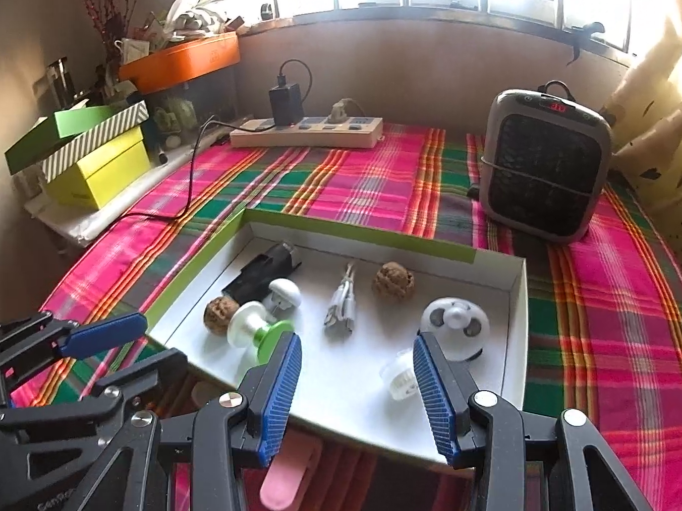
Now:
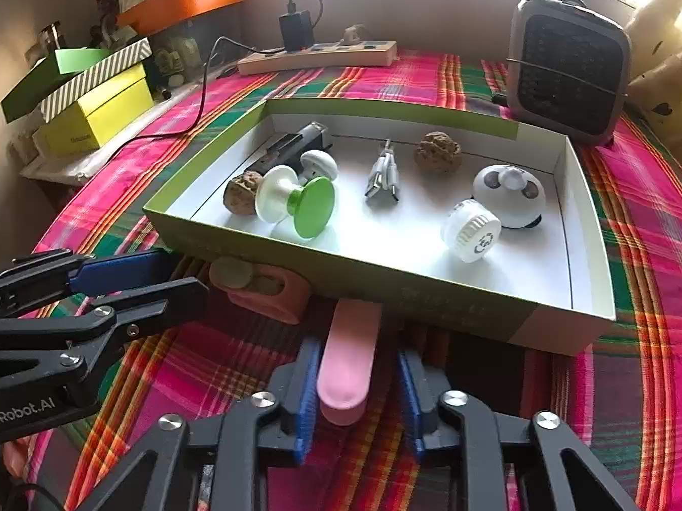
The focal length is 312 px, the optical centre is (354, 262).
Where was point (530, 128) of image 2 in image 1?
[488, 252]
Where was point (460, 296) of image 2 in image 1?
[374, 447]
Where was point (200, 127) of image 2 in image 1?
[189, 214]
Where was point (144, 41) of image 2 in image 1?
[141, 104]
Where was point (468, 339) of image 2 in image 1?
[393, 464]
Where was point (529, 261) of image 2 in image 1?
hidden
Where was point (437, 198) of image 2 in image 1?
[389, 327]
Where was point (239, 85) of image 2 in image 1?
[229, 162]
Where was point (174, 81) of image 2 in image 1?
[171, 143]
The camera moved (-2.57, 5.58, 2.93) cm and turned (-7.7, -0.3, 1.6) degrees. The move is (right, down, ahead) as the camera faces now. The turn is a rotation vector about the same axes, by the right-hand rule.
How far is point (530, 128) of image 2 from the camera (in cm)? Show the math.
Same point in image 1: (488, 252)
Lens distortion: too large to triangulate
Depth ≈ 17.4 cm
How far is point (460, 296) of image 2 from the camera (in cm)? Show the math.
Same point in image 1: (374, 447)
Lens distortion: too large to triangulate
Depth ≈ 10.6 cm
